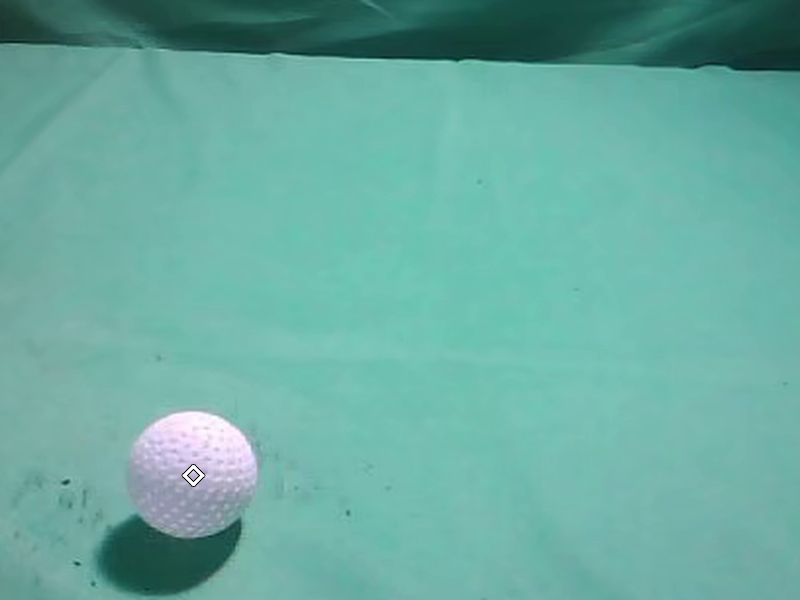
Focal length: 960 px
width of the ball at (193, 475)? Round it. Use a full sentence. A gripper closing on the ball at (193, 475) needs an opening of about 4 cm.
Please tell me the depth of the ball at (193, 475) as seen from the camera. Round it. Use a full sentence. The depth at the ball at (193, 475) is 28 cm.
